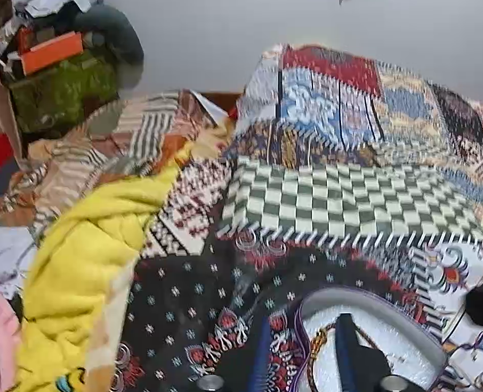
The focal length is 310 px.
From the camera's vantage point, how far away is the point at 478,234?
0.793 ft

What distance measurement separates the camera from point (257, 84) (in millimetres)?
641

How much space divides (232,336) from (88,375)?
135 mm

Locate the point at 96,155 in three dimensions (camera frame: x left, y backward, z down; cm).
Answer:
(37.8, -74.7, -11.6)

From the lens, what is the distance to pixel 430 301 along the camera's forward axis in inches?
8.16

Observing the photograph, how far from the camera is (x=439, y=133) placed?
0.576 metres

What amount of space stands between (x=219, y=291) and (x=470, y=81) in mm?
1649

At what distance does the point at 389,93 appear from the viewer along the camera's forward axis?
66.2 centimetres

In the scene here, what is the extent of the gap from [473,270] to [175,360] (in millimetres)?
260

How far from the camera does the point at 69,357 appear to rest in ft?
0.831

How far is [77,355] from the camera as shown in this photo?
25.6 cm

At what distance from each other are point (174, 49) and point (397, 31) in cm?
107.5

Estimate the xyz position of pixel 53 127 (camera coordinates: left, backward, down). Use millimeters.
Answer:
(905, -1282, -352)

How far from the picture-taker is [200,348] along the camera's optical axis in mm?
205

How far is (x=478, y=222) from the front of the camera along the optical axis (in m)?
0.256

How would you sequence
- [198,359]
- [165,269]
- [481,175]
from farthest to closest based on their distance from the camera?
[481,175], [165,269], [198,359]

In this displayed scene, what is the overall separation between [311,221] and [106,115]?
927 millimetres

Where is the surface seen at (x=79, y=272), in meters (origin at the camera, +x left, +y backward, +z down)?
(0.179, -0.301, 0.074)

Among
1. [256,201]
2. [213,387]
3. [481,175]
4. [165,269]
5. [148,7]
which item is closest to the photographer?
[213,387]

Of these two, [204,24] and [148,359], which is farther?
[204,24]

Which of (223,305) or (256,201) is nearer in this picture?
(223,305)

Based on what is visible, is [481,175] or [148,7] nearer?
[481,175]

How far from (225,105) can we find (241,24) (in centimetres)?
67.8
